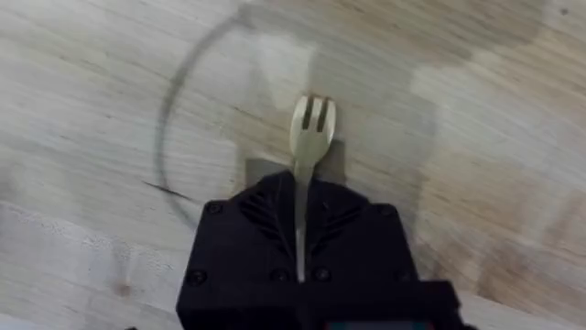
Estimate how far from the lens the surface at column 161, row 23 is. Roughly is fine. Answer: 185 mm
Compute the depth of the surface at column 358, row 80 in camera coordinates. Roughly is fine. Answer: 192 mm
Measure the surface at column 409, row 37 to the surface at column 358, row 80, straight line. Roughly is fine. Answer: 36 mm
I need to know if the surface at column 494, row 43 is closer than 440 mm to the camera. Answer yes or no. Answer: yes
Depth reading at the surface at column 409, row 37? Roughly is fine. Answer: 185 mm
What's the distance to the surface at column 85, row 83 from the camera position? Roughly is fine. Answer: 195 mm
